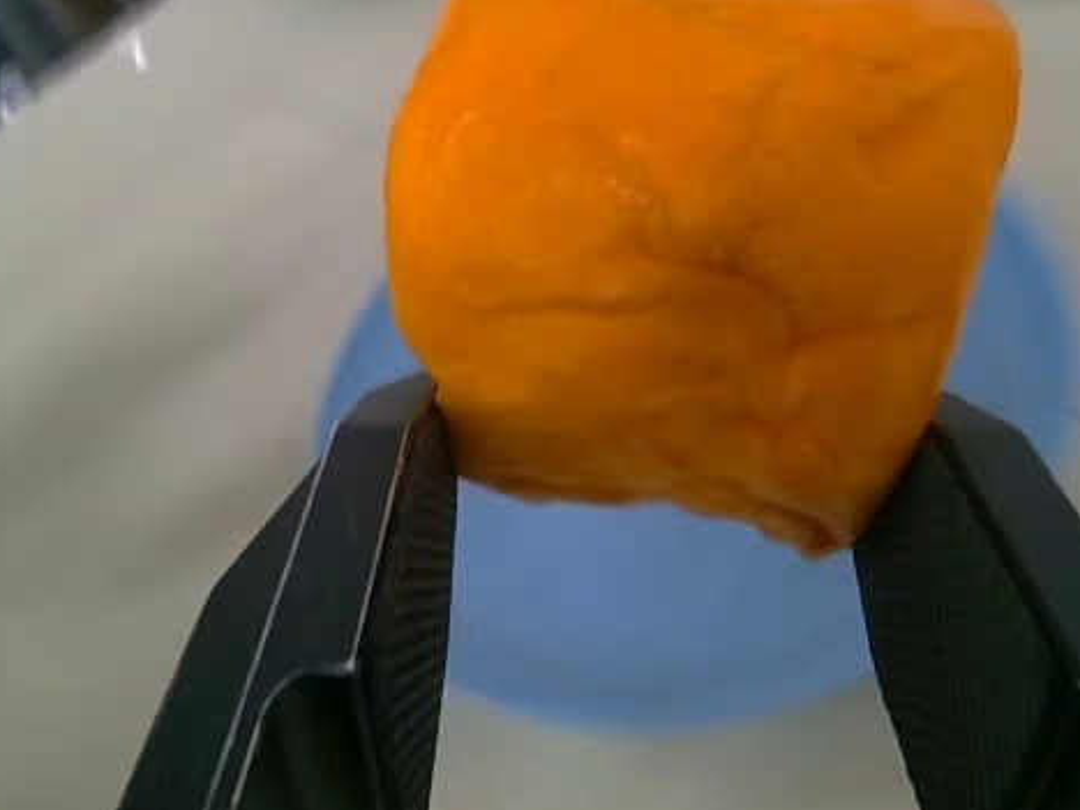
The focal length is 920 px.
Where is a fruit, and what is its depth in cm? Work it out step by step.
Position in the image: (698, 234)
Edge pixels: (386, 169), (972, 289)
Span in the image = √((972 - 386)² + (289 - 169)²) = 598 px
True span ≈ 4.9 cm
Distance from the camera = focal length · true span / span in the image = 920 · 4.9 / 598 = 7.5 cm
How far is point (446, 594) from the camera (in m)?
0.080
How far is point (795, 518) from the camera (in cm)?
8.0
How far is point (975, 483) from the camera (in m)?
0.068
